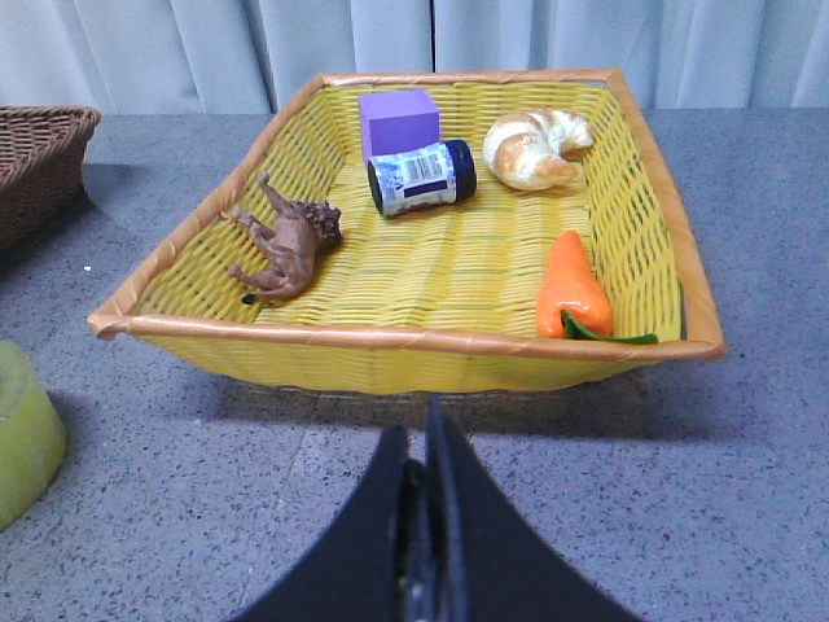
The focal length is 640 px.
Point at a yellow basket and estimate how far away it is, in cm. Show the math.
Position in the image: (421, 305)
Edges: (167, 237), (689, 227)
Size in the image = √((689 - 167)² + (237 - 227)²) = 522 px
True size ≈ 30.1 cm
Depth = focal length · true size / size in the image = 640 · 30.1 / 522 = 36.9 cm
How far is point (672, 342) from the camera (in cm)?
28.1
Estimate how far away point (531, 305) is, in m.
0.401
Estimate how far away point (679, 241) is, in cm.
34.6
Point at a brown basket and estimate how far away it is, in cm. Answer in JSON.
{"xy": [47, 161], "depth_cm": 51.4}
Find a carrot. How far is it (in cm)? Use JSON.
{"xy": [571, 288], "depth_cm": 34.5}
